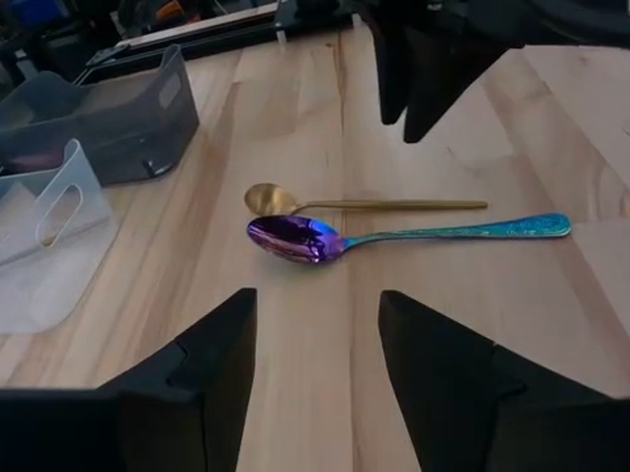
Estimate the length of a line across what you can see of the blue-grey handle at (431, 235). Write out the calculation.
True span ~ 14.1 cm
Endpoints: (346, 244), (570, 223)
Span in pixels = sqrt((570 - 346)**2 + (244 - 223)**2) = 225 px
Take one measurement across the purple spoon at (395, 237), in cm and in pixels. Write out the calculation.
True span ~ 19.6 cm
Endpoints: (252, 239), (562, 236)
Span in pixels = sqrt((562 - 252)**2 + (239 - 236)**2) = 310 px
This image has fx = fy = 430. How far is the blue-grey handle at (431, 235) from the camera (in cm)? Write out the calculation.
Distance = focal length * true span / span in pixels = 430 * 14.1 / 225 = 26.9 cm
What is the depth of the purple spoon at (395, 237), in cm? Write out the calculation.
Distance = focal length * true span / span in pixels = 430 * 19.6 / 310 = 27.2 cm
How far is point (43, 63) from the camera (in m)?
2.61
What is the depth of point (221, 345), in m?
0.07
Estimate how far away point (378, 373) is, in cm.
22.9
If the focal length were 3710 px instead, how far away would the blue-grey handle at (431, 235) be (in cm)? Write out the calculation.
Distance = focal length * true span / span in pixels = 3710 * 14.1 / 225 = 232.5 cm
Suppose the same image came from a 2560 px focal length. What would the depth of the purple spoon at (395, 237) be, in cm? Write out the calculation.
Distance = focal length * true span / span in pixels = 2560 * 19.6 / 310 = 161.9 cm
